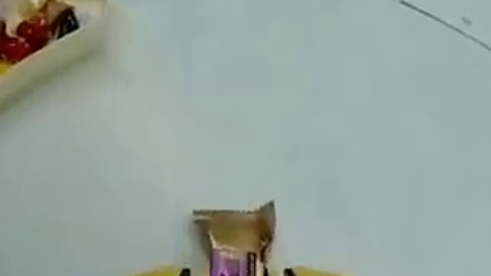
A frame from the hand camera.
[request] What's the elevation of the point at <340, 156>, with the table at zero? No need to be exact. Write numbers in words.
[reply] Zero centimetres
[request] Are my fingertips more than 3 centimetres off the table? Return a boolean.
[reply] False
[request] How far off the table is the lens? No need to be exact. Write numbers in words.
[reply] Fifteen centimetres
